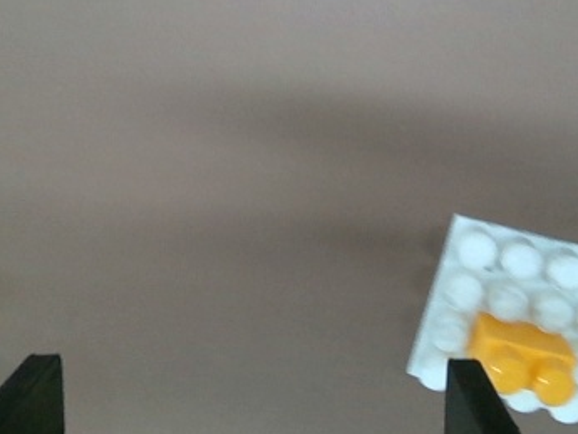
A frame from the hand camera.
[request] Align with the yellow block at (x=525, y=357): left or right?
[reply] right
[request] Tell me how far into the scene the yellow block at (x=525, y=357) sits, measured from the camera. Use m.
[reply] 0.422
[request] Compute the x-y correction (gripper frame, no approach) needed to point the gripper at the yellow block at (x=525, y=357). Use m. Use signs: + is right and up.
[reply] [0.158, -0.111]
